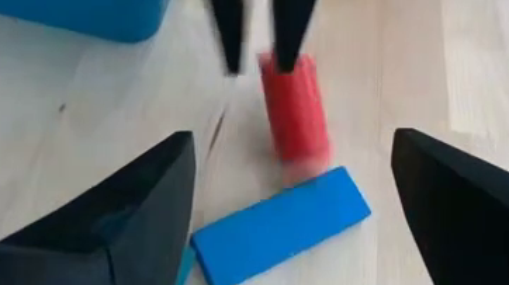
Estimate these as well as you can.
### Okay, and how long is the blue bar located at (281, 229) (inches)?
About 4 in.

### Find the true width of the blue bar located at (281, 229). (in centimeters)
About 3 cm.

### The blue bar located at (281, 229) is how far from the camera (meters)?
About 0.23 m.

